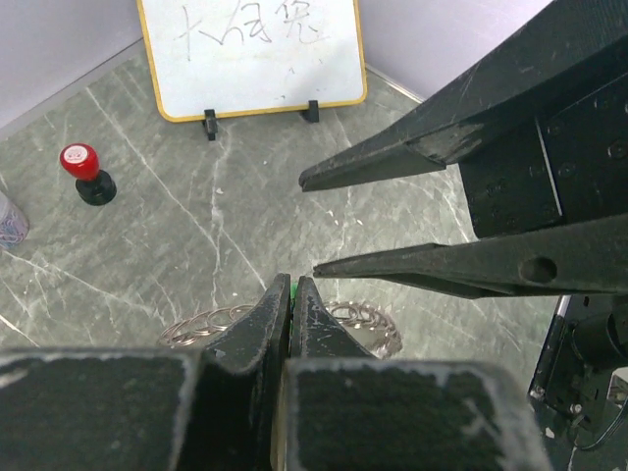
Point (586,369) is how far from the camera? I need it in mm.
About 463 millimetres.
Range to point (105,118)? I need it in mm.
About 519 millimetres.
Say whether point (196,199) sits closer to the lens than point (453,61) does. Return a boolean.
True
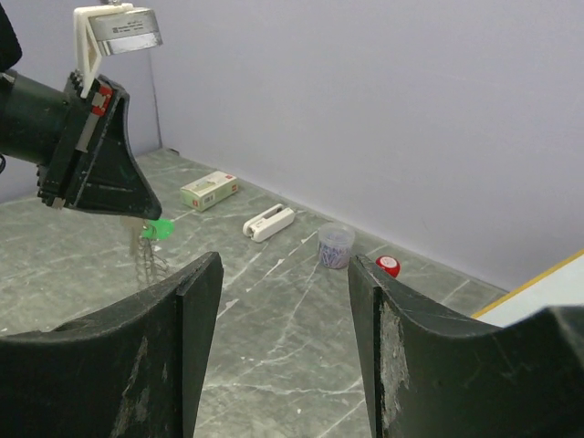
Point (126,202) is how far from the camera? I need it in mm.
About 310 millimetres.
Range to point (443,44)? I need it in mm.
About 507 millimetres.
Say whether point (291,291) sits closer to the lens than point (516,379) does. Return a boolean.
False
